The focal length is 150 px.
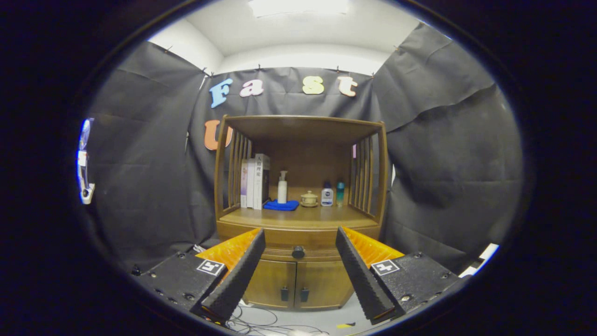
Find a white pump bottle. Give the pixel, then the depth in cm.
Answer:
(282, 187), 72.7 cm

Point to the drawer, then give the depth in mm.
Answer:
(298,245), 405 mm

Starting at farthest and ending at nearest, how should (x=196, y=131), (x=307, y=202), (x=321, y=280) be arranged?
1. (x=196, y=131)
2. (x=307, y=202)
3. (x=321, y=280)

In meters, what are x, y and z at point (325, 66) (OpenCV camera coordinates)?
(0.246, -1.276, 1.204)

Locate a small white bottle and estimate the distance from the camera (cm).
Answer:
(327, 195), 73.3 cm

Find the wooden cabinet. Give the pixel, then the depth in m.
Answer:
(298, 280), 0.391 m

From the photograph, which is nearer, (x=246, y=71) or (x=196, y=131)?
(x=196, y=131)

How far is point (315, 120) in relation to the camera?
462 mm

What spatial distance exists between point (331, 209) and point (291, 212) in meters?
0.193

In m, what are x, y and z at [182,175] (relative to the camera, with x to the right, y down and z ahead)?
(-0.921, 0.043, 0.868)

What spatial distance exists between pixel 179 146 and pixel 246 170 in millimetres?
768

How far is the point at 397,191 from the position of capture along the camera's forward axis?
36.85 inches

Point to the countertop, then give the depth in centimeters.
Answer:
(298,217), 53.7 centimeters

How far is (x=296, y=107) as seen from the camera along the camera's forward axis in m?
1.132

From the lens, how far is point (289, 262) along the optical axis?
394 millimetres

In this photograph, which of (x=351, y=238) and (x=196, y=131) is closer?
(x=351, y=238)

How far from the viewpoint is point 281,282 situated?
0.386 meters

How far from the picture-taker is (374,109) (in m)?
1.144

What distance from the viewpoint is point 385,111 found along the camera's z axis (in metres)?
1.038

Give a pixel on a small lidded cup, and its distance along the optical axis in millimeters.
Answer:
[308,199], 696 millimeters

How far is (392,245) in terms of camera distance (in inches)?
30.72

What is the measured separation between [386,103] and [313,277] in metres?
1.425

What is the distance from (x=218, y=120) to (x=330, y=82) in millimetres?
1079
